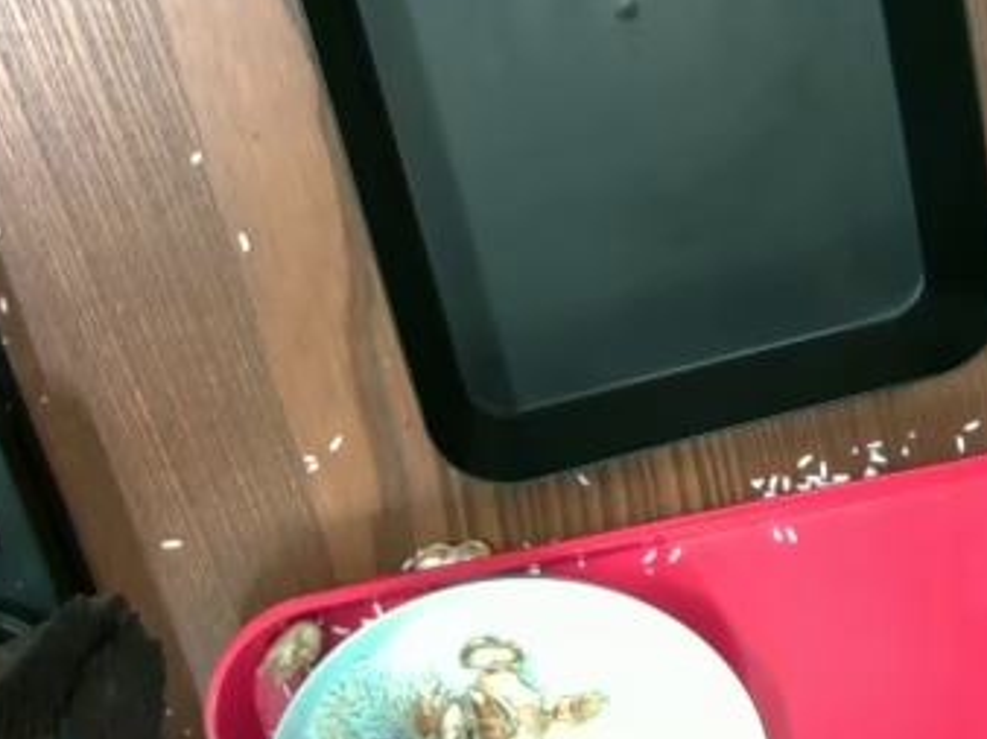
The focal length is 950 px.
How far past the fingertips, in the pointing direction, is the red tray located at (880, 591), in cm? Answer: 20.7 cm
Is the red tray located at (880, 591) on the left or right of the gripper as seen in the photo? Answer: right
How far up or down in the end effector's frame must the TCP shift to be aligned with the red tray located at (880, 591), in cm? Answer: down 18.2 cm
